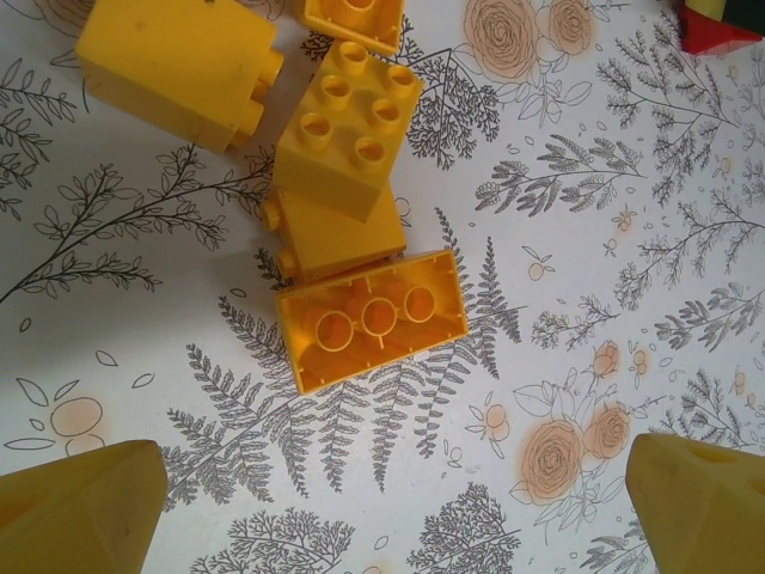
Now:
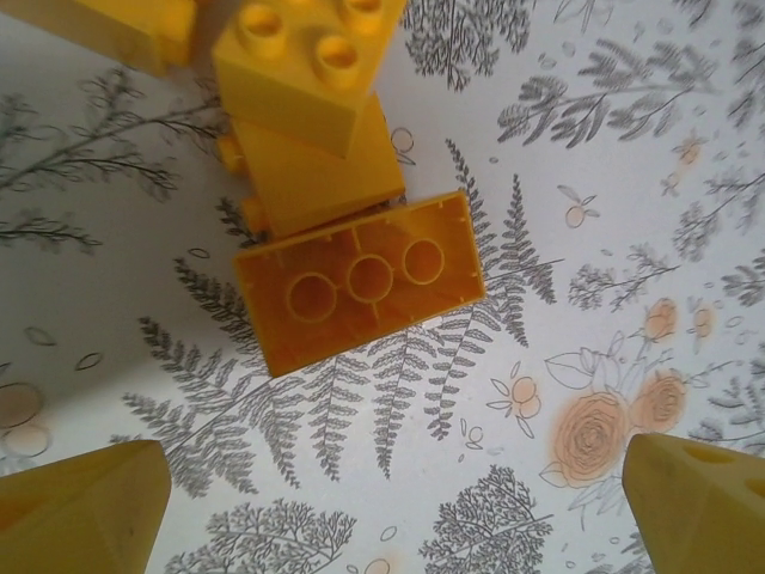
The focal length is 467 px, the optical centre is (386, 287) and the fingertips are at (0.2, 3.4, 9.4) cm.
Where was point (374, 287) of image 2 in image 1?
[381, 323]
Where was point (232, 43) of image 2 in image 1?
[291, 138]
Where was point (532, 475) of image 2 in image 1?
[503, 492]
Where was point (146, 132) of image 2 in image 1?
[204, 195]
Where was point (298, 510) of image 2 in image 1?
[306, 518]
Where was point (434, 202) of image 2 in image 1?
[430, 258]
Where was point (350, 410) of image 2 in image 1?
[353, 430]
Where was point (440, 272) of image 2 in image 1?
[433, 313]
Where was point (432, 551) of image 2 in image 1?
[417, 561]
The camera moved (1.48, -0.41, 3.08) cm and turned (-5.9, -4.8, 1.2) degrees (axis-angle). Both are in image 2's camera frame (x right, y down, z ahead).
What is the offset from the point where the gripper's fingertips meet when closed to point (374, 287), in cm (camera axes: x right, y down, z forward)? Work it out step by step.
In image 1: (381, 323)
Lens distortion: small
Without the rotation = (381, 323) rotated by (5.9, 4.8, -1.2) degrees = (420, 275)
Disparity in x = 420 - 374 = 46 px
Pixels from centre = 420 - 386 = 34 px
Depth = (focal length · move right - pixels from centre · move ahead) / disparity = (467 · 1.48 - 34 · 3.08) / 46 = (691.16 - 104.72) / 46 = 586.44 / 46 = 12.7 cm
Right of the camera = (x - centre x) · depth / focal length = (374 - 386) · 12.7 / 467 = -0.3 cm
Down from the camera = (y - centre y) · depth / focal length = (287 - 287) · 12.7 / 467 = 0.0 cm
Offset = (right, down, depth) - fingertips = (-0.3, 0.0, 12.7) - (0.2, 3.4, 9.4) = (-0.5, -3.4, 3.3) cm
Between the fingers? no
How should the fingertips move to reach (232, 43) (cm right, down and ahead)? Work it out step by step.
In image 1: (291, 138)
Lens distortion: small
Without the rotation = (291, 138) rotated by (5.9, 4.8, -1.2) degrees = (325, 87)
Disparity in x = 325 - 232 = 93 px
Pixels from centre = 325 - 386 = -61 px
Depth = (focal length · move right - pixels from centre · move ahead) / disparity = (467 · 1.48 - (-61) · 3.08) / 93 = (691.16 - (-187.88)) / 93 = 879.04 / 93 = 9.5 cm
Right of the camera = (x - centre x) · depth / focal length = (232 - 386) · 9.5 / 467 = -3.1 cm
Down from the camera = (y - centre y) · depth / focal length = (43 - 287) · 9.5 / 467 = -5.0 cm
Offset = (right, down, depth) - fingertips = (-3.1, -5.0, 9.5) - (0.2, 3.4, 9.4) = (-3.3, -8.4, 0.1) cm
Between the fingers? no
